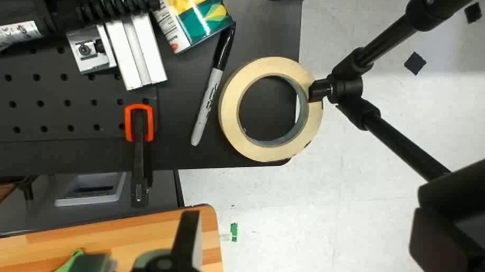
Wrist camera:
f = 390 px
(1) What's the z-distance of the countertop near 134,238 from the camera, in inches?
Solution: Approximately 24.4 inches
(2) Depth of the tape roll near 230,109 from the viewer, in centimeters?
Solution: Approximately 39.4 centimeters
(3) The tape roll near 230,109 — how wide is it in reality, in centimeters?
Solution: Approximately 10.0 centimeters
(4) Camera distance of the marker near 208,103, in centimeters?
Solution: Approximately 39.4 centimeters
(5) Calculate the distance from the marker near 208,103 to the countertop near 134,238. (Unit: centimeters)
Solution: Approximately 31.5 centimeters
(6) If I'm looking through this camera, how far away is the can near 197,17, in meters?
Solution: Approximately 0.345 meters
